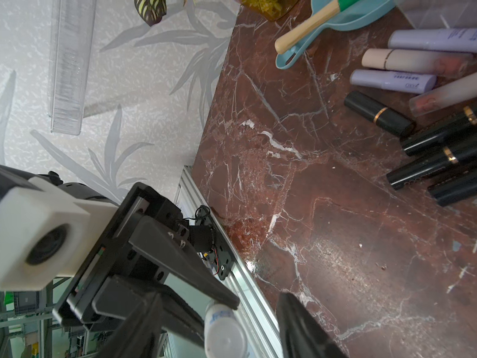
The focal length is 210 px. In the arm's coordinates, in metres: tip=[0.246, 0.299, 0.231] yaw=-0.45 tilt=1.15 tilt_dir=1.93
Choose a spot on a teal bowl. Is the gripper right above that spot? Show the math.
Teal bowl: pixel (353, 15)
Going straight down, the gripper lands at: (408, 264)
Error right in the picture ≈ -0.010 m
Error up in the picture ≈ 0.295 m
Picture right, in the arm's axes = (cos(yaw), sin(yaw)) = (cos(-0.45), sin(-0.45)) = (0.900, -0.435)
Picture up, in the arm's axes = (-sin(yaw), cos(yaw)) = (0.435, 0.900)
Move = error right × picture right + error up × picture up = -0.010 × (0.900, -0.435) + 0.295 × (0.435, 0.900) = (0.119, 0.270) m
Target = tip + move = (0.246, 0.299) + (0.119, 0.270) = (0.365, 0.569) m
Length of the move = √(0.119² + 0.270²) = 0.295 m
Lined up (within 0.02 m)? 0.295 ≥ 0.02, so no
